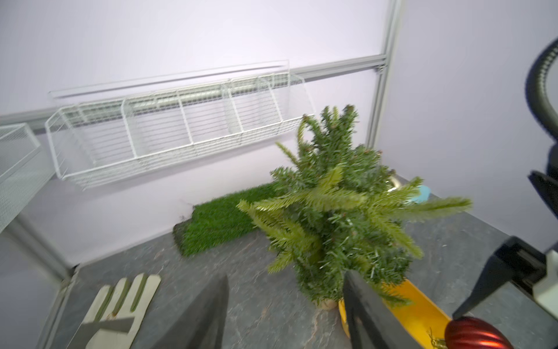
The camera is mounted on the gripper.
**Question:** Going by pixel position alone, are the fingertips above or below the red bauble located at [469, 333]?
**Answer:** Above.

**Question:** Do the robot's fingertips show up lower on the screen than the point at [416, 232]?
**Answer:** Yes.

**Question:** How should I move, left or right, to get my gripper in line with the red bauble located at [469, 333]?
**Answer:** Right.

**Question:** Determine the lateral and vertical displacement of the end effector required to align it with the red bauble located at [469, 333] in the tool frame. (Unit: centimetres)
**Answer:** 18.1 cm to the right, 12.6 cm down.

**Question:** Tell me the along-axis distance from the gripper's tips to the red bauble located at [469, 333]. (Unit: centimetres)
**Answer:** 3.9 cm.

